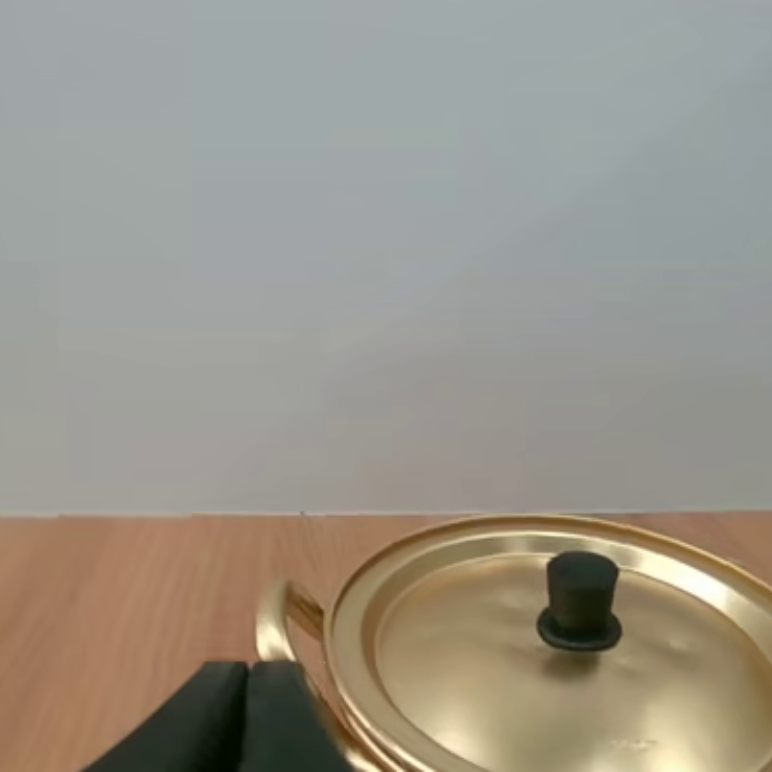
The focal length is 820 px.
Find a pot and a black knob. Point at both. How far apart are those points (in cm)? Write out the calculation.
Pot: at (583, 702), depth ≈ 24.6 cm
Black knob: at (579, 620), depth ≈ 26.3 cm
Difference across the image ≈ 2.2 cm
Depth difference = 26.3 - 24.6 = 1.7 cm
Straight-line distance = √(difference across the image² + depth difference²) = √(2.2² + 1.7²) = 2.8 cm
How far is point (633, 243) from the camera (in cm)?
44.2
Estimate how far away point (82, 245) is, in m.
0.443
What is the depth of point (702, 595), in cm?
30.5
